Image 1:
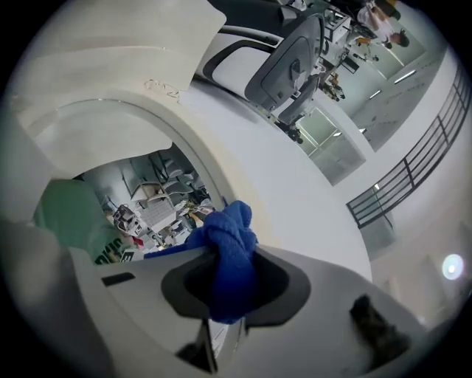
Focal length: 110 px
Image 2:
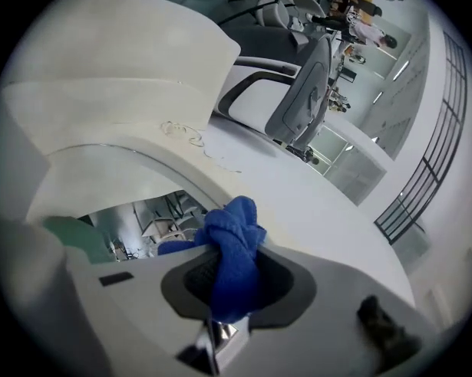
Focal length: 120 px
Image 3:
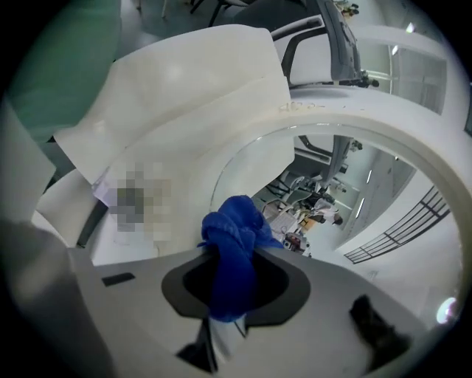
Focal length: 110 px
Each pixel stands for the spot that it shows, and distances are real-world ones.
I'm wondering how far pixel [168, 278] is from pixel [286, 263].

around 7.5 cm

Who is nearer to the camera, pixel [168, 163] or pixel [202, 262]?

pixel [202, 262]

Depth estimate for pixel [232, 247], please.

around 8.4 cm

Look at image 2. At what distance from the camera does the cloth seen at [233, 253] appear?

around 8.2 cm

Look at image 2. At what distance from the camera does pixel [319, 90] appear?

around 43.0 cm

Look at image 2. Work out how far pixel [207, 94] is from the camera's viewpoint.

around 40.1 cm

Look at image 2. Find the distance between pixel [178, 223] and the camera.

around 162.4 cm

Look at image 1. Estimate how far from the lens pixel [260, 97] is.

around 52.5 cm

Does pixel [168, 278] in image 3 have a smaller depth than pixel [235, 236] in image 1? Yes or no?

yes

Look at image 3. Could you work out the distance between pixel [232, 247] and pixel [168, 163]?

around 29.9 cm

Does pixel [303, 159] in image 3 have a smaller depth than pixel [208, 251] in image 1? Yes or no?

no

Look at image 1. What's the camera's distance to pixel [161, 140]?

around 62.7 cm

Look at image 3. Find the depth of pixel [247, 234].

around 9.5 cm

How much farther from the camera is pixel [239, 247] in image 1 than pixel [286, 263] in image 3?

2.1 cm

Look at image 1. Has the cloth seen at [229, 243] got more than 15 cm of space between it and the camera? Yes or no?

no

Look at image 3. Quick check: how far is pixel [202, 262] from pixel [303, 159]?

around 106.5 cm

